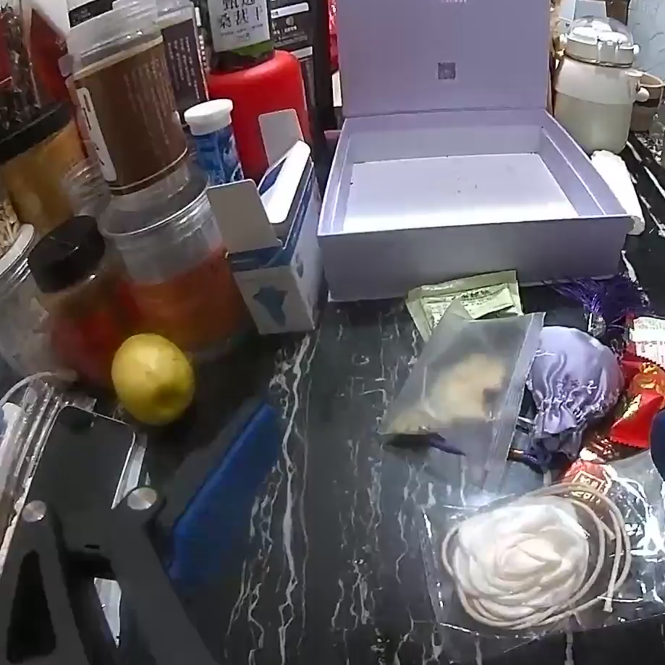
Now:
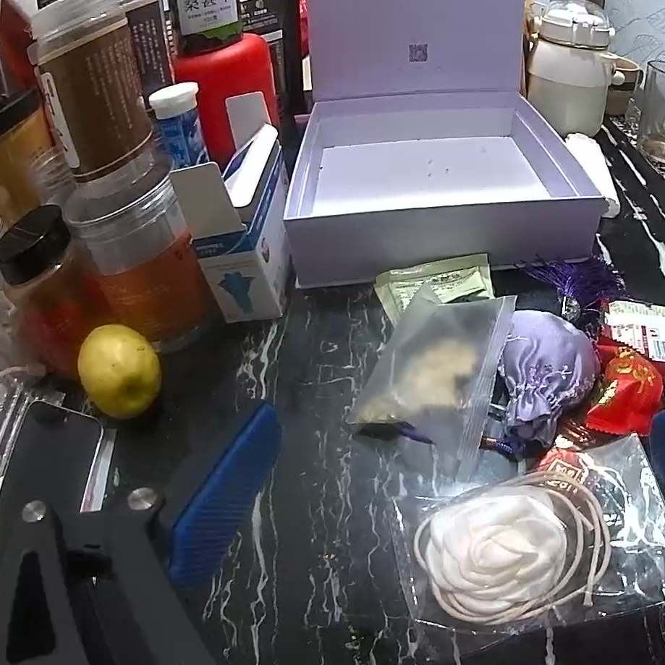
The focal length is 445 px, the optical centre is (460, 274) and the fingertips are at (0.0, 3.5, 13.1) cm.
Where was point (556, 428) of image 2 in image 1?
[581, 441]
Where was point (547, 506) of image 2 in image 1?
[571, 515]
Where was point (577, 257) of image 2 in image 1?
[603, 274]
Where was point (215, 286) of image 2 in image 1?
[249, 299]
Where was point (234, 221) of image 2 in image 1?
[269, 236]
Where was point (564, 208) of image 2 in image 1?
[590, 226]
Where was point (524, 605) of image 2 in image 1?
[546, 611]
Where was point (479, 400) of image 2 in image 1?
[508, 413]
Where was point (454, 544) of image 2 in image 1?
[480, 551]
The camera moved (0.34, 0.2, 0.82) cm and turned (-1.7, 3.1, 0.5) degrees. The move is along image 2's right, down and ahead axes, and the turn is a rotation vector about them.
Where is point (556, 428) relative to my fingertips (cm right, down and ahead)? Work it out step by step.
Same point in image 1: (581, 441)
Lens distortion: too large to triangulate
Depth by eye ~ 21.6 cm
Right of the camera ~ 4.9 cm
Down from the camera ~ 7.9 cm
From the fingertips = (right, down, depth) - fingertips = (4.9, 7.9, 21.6) - (0.0, 3.5, 13.1) = (4.9, 4.4, 8.5) cm
Between the fingers? no
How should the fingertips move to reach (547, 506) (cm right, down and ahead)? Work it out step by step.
Same point in image 1: (571, 515)
Lens distortion: too large to triangulate
Depth by eye ~ 17.7 cm
Right of the camera ~ 3.9 cm
Down from the camera ~ 10.3 cm
From the fingertips = (right, down, depth) - fingertips = (3.9, 10.3, 17.7) - (0.0, 3.5, 13.1) = (3.9, 6.8, 4.6) cm
Between the fingers? no
